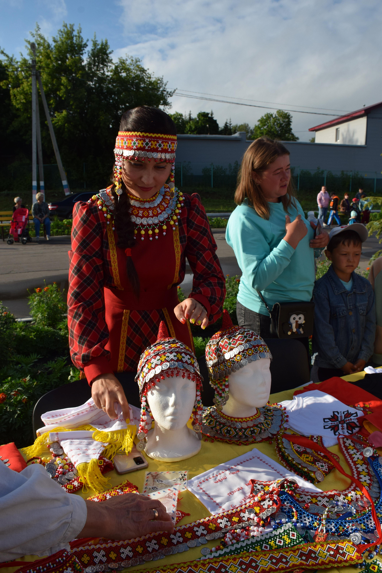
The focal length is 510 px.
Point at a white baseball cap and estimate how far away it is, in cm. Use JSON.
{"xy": [351, 228], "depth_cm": 234.8}
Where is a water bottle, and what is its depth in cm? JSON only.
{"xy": [315, 221], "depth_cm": 225.8}
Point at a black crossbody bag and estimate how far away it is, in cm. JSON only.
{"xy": [291, 318], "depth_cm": 211.5}
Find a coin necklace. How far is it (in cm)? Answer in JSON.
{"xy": [243, 425], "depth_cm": 163.5}
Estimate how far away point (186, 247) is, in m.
1.717
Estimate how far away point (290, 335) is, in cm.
216.1
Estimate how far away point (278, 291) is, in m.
2.188
